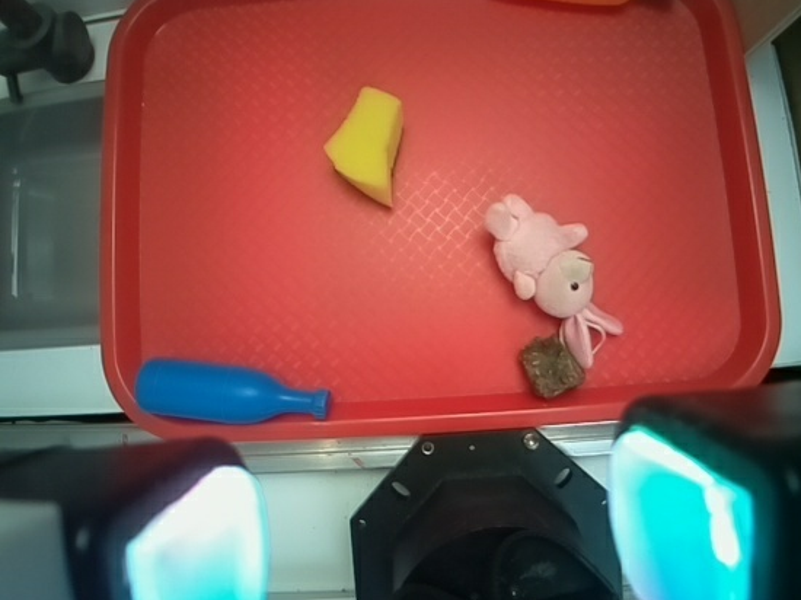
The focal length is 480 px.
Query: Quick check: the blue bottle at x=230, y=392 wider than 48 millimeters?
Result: No
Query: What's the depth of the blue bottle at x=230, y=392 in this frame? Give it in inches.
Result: Around 10.9 inches
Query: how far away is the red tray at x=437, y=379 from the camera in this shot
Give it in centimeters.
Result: Around 30.3 centimeters
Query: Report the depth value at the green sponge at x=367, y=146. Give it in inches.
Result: Around 11.7 inches
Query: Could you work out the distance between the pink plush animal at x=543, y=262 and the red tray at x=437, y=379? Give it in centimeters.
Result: Around 9.7 centimeters
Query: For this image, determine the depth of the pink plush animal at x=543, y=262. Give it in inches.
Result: Around 11.3 inches
